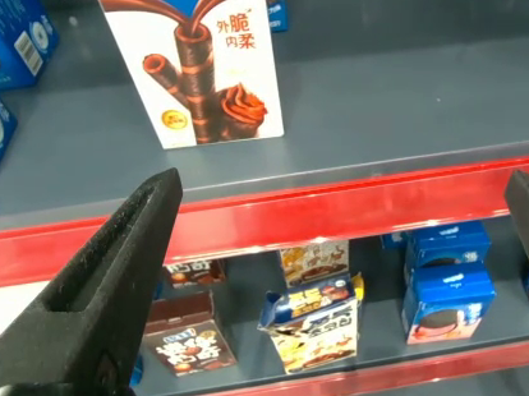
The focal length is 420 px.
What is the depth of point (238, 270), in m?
0.646
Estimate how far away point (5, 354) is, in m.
0.070
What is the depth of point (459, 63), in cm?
30.0
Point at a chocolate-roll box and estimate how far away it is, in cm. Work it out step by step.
Pixel: (187, 17)
Edge pixels: (126, 61), (270, 43)
Apparent span = √((270 − 126)² + (61 − 43)²) = 145 px
True span ≈ 7.8 cm
Depth = focal length × true span / apparent span = 420 × 7.8 / 145 = 22.6 cm
